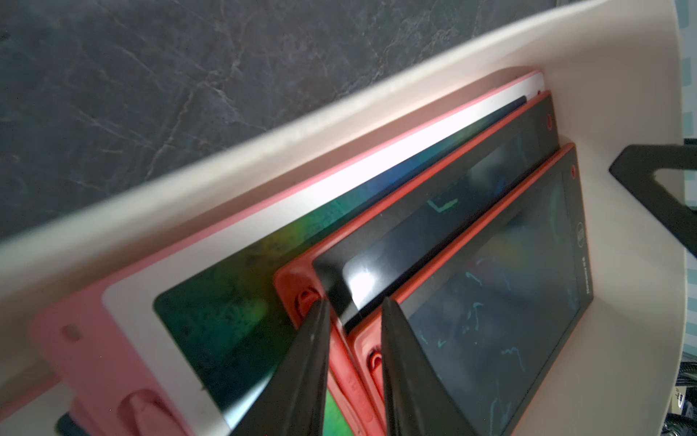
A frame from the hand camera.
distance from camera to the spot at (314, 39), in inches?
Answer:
5.0 inches
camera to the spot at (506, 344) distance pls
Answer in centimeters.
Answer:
16.5 centimeters
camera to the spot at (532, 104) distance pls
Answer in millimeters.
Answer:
157 millimeters
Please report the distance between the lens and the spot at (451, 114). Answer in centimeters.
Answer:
13.5 centimeters
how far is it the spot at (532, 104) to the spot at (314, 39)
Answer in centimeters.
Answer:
14.1 centimeters
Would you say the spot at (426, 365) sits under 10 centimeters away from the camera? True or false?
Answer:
true
